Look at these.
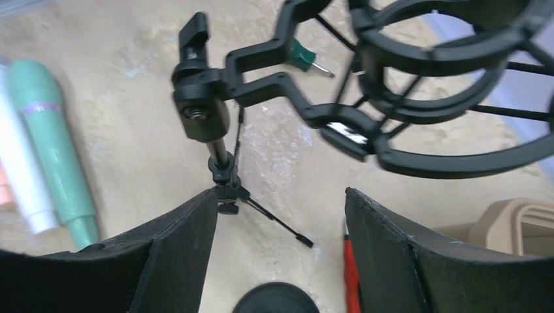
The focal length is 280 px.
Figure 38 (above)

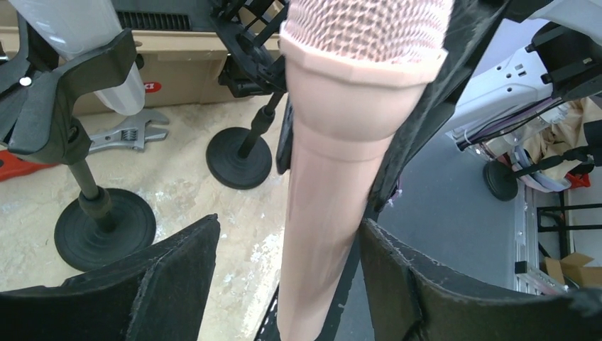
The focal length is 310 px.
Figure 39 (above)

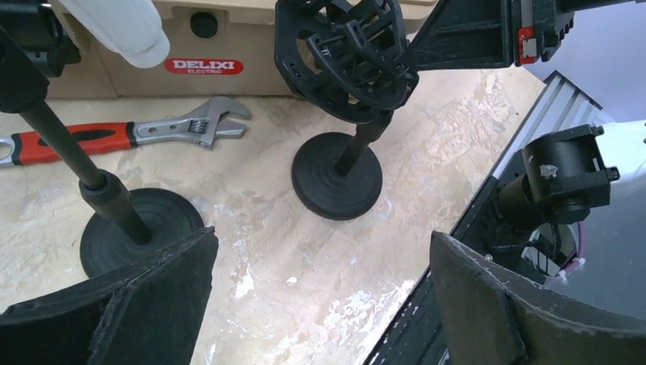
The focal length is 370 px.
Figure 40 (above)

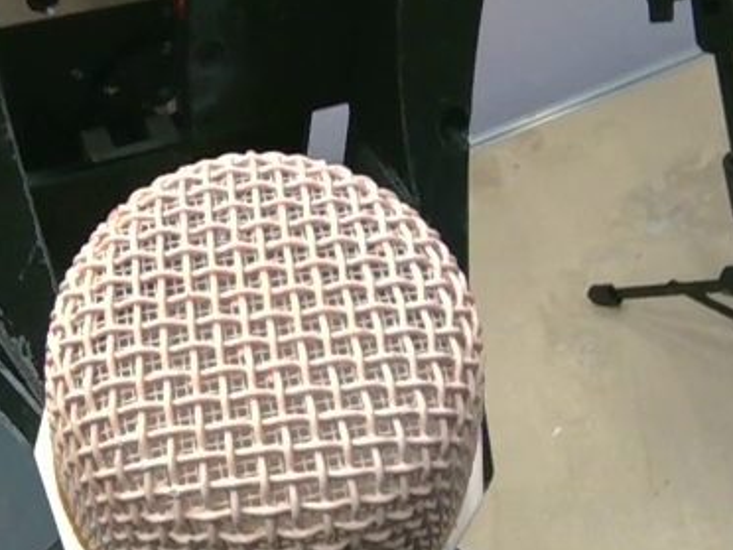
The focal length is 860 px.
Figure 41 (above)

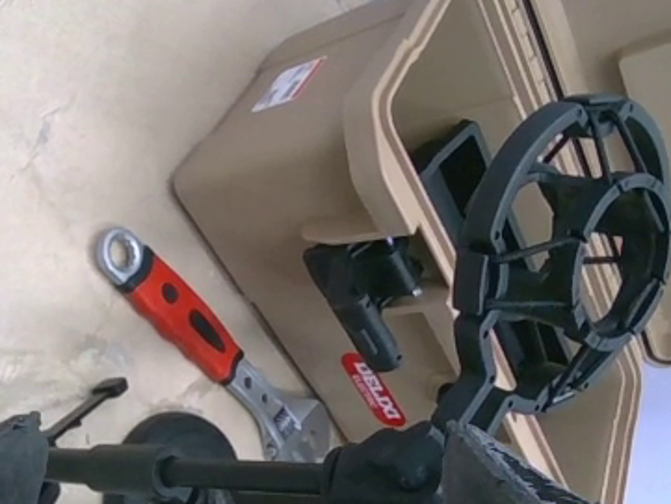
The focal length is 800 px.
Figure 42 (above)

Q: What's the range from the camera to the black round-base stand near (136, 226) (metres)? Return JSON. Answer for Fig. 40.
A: {"estimate_m": 0.321}
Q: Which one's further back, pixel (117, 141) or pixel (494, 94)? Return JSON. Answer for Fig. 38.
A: {"estimate": "pixel (494, 94)"}
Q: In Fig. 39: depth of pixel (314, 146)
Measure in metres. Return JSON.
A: {"estimate_m": 0.100}
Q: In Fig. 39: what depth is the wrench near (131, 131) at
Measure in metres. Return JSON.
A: {"estimate_m": 0.441}
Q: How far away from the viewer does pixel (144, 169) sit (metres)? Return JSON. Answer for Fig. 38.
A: {"estimate_m": 0.351}
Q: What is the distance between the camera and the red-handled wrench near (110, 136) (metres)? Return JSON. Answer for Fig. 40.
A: {"estimate_m": 0.398}
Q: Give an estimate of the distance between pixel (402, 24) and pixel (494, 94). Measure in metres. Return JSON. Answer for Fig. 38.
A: {"estimate_m": 0.183}
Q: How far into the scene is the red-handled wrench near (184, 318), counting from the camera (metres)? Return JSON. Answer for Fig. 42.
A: {"estimate_m": 0.496}
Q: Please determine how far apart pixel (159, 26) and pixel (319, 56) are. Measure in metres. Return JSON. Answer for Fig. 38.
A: {"estimate_m": 0.238}
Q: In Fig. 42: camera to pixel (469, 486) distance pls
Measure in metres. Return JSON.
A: {"estimate_m": 0.124}
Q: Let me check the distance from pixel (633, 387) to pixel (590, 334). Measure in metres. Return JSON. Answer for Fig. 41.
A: {"estimate_m": 0.042}
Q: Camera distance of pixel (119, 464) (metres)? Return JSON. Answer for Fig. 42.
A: {"estimate_m": 0.285}
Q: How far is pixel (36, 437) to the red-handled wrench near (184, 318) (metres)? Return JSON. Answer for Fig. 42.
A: {"estimate_m": 0.363}
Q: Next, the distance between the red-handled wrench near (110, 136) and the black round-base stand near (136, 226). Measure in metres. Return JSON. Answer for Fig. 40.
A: {"estimate_m": 0.133}
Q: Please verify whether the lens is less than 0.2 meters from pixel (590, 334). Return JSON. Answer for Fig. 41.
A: {"estimate": false}
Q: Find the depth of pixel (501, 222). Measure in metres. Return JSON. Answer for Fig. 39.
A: {"estimate_m": 0.753}
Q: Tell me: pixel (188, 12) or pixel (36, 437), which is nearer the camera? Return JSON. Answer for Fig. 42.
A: {"estimate": "pixel (36, 437)"}
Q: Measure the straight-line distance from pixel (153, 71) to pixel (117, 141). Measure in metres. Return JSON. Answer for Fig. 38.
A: {"estimate_m": 0.107}
